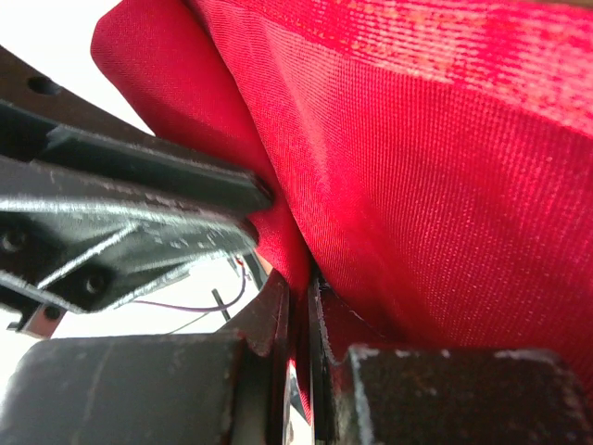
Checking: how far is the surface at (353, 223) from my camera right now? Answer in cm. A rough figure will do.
~10 cm
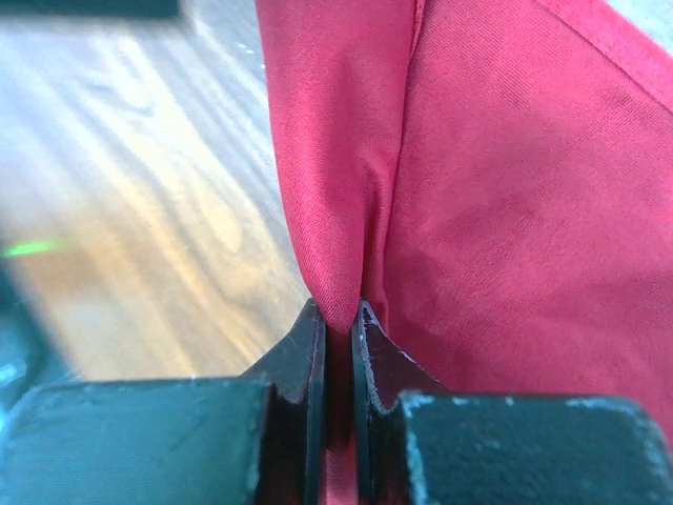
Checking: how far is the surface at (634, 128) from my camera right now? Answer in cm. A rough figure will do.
~11 cm
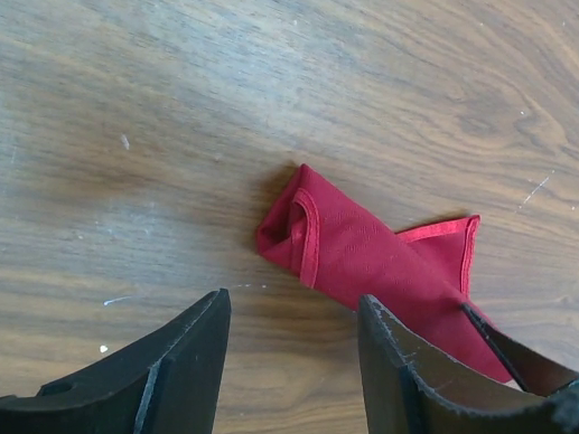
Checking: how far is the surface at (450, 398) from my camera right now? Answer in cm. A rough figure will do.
~6 cm
